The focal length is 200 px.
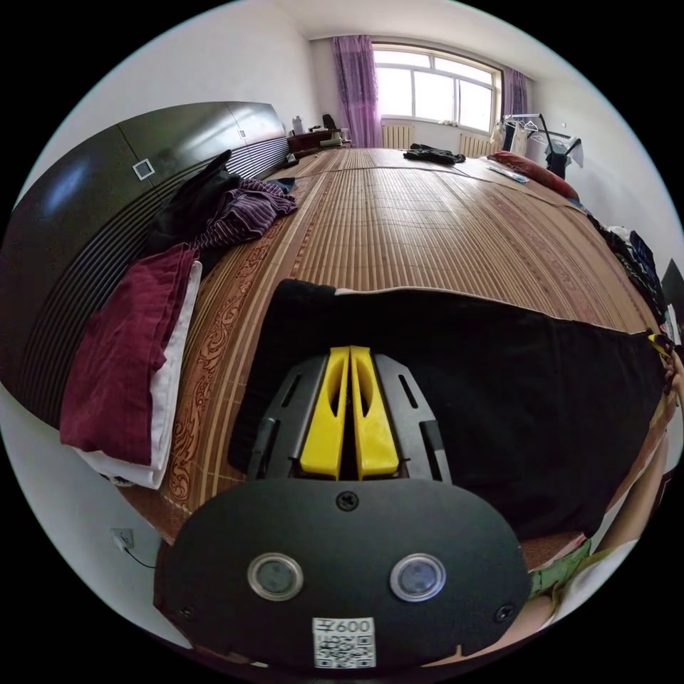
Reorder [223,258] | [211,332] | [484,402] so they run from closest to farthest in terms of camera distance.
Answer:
[484,402], [211,332], [223,258]

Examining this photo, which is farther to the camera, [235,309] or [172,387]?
[235,309]

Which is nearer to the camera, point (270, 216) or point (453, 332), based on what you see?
point (453, 332)

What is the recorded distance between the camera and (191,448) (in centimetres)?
26.9

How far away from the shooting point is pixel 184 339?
0.360 m

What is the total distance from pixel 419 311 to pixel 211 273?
0.630m

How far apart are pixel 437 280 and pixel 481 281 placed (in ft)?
0.402

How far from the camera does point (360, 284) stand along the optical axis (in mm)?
435

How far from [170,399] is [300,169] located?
1857mm

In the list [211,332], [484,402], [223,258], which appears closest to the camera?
[484,402]

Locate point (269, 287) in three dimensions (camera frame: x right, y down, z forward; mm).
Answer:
(-184, -148, 451)

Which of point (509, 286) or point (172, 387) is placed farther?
point (509, 286)

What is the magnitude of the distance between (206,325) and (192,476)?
1.091 feet

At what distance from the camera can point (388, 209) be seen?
2.108 ft

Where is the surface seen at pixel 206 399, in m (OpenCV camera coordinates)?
(-0.259, 0.093, 0.316)

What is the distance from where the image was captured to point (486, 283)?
416 mm

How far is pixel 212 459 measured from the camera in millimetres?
259

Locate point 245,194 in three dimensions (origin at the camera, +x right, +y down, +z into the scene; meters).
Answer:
(-0.399, -0.611, 0.598)

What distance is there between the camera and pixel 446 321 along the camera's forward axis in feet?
0.948

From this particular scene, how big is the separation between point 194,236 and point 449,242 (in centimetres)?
91.3

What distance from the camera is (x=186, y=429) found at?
11.27 inches

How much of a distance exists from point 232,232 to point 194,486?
2.457 ft

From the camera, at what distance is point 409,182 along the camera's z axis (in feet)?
2.723
